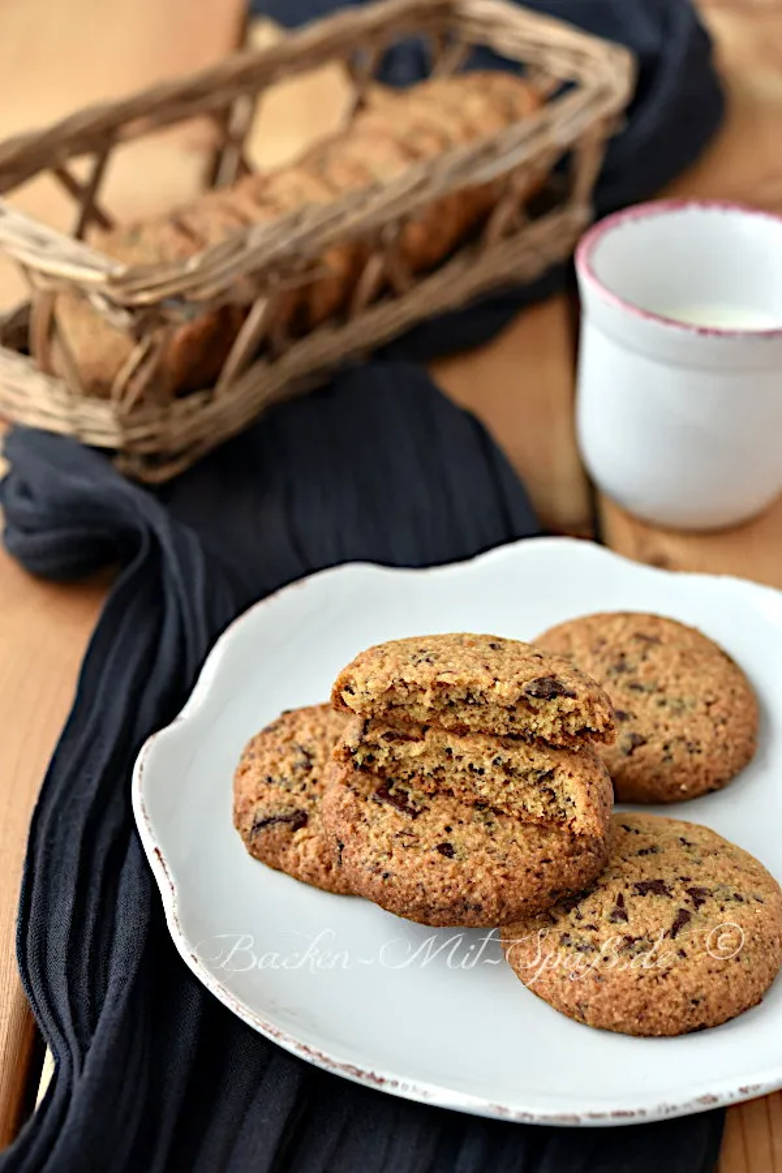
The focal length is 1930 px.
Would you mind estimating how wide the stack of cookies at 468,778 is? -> 7.5 cm
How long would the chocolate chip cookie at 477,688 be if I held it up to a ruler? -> 6.8 cm
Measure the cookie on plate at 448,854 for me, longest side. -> 6.7 cm
